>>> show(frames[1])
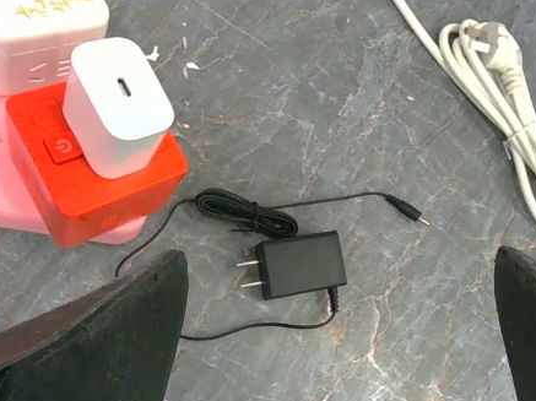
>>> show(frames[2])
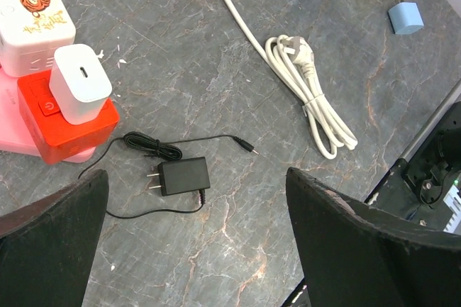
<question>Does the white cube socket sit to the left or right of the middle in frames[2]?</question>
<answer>Left</answer>
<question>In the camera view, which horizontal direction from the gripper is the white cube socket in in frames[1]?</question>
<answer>Left</answer>
